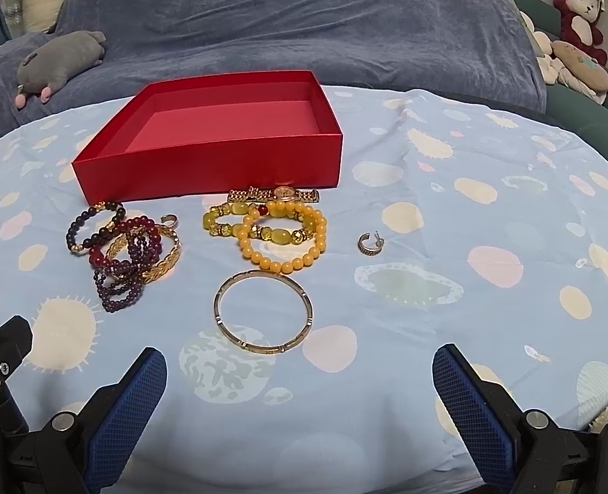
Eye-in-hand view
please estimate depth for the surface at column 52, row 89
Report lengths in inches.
33.0 inches
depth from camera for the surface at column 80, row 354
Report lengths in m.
0.162 metres
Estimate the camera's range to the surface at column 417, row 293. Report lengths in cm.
20.3 centimetres
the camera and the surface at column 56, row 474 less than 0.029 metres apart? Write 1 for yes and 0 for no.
0
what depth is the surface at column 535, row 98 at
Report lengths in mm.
953 millimetres
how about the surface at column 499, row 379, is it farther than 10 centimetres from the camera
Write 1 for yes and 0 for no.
1
